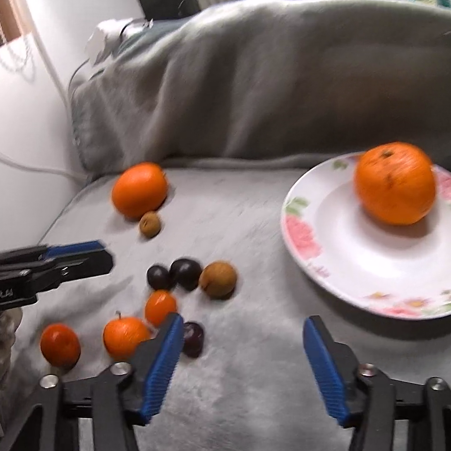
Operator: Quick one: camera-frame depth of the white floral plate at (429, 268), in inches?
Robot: approx. 6.0 in
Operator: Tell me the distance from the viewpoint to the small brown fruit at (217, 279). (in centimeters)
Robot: approx. 18.3 cm
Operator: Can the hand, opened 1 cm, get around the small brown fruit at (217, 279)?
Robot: no
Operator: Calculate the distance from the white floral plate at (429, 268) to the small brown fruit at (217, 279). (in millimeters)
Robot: approx. 160 mm
